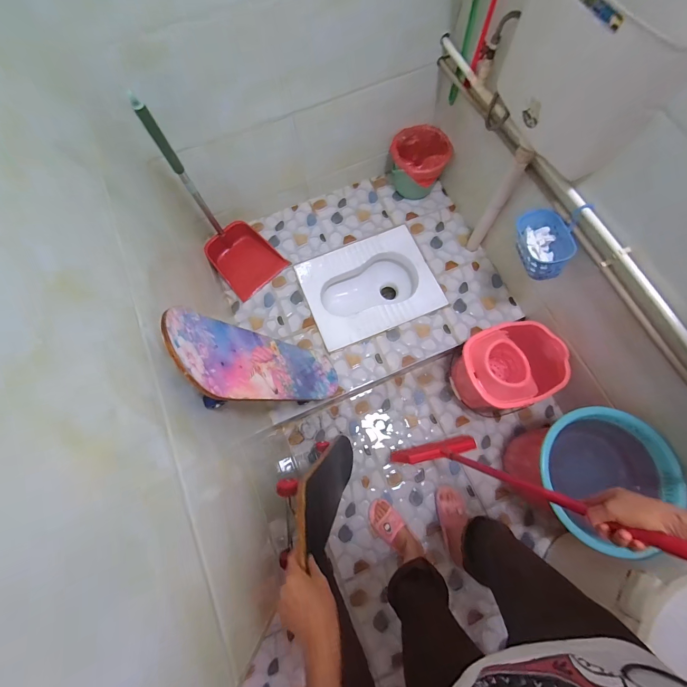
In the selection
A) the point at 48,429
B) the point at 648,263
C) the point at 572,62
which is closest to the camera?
the point at 48,429

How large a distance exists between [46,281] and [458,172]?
1430 mm

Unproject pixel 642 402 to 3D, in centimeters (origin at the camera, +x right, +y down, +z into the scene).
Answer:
(86.4, 17.0, 92.8)

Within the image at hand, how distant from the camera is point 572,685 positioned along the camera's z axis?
0.344 m

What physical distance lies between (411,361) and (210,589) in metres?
1.006

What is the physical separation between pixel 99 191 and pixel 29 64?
19.4 centimetres

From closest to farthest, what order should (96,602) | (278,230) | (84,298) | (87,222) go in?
1. (96,602)
2. (84,298)
3. (87,222)
4. (278,230)

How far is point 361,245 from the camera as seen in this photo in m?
1.407

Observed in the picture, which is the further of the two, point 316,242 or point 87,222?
point 316,242

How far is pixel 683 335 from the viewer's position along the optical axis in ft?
2.481

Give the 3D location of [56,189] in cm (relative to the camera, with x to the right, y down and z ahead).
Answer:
(-43.2, -23.2, 48.4)

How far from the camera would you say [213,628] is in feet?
1.347

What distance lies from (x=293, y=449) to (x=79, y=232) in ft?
3.409

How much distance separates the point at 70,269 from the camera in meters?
0.441

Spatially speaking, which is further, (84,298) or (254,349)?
(254,349)

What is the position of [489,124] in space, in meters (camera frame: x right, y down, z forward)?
(0.465, -0.698, 1.023)

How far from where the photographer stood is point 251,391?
709 mm

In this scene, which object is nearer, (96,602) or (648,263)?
(96,602)

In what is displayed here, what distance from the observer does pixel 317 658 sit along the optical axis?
16.19 inches

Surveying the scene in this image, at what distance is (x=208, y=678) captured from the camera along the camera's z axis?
36.8cm

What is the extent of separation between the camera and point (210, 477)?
1.846 feet

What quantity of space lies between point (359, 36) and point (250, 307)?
1040 millimetres

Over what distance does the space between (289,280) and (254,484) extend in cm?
84.2
